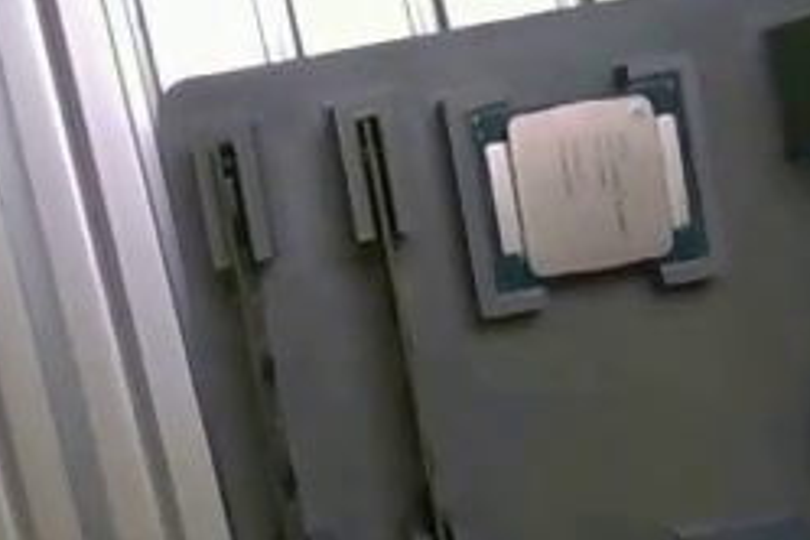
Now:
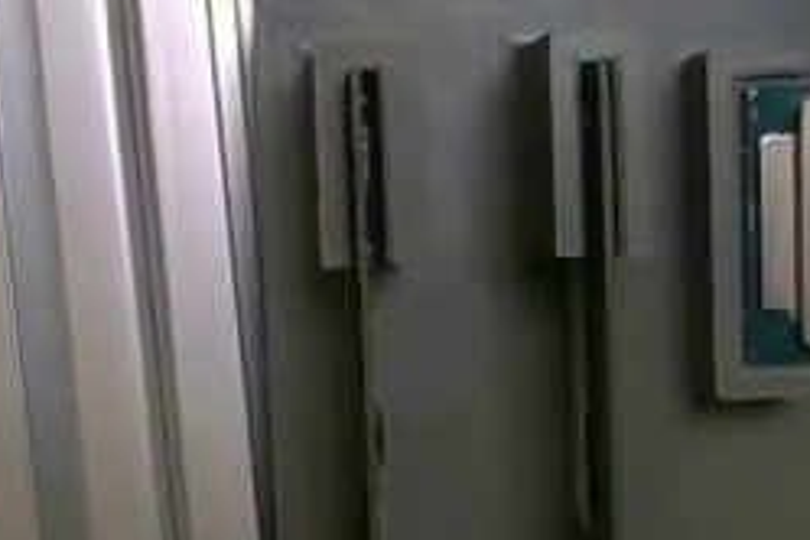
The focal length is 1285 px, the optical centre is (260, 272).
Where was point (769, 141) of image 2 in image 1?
[491, 149]
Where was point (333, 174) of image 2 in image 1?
[214, 210]
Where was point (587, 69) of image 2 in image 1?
[359, 123]
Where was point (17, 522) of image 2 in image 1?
[51, 465]
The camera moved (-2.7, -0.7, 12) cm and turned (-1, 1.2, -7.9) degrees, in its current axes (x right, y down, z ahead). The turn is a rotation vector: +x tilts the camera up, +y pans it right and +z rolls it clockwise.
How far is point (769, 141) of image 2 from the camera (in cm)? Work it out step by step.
In image 1: (491, 149)
Lens distortion: small
With the camera's turn undone = (491, 149) rotated by (1, -1.2, 7.9) degrees = (480, 158)
Shift in x = 480 - 769 = -289 px
Pixels from centre = 480 - 260 = 220 px
Depth = (focal length · move right - pixels from centre · move ahead) / shift = (1285 · (-2.7) - 220 · 12) / (-289) = (-3469.5 - 2640) / (-289) = -6109.5 / (-289) = 21.1 cm
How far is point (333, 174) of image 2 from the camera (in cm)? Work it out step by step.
In image 1: (214, 210)
Lens distortion: small
With the camera's turn undone = (214, 210) rotated by (1, -1.2, 7.9) degrees = (198, 180)
Shift in x = 198 - 333 = -135 px
Pixels from centre = 198 - 260 = -62 px
Depth = (focal length · move right - pixels from centre · move ahead) / shift = (1285 · (-2.7) - (-62) · 12) / (-135) = (-3469.5 - (-744)) / (-135) = -2725.5 / (-135) = 20.2 cm
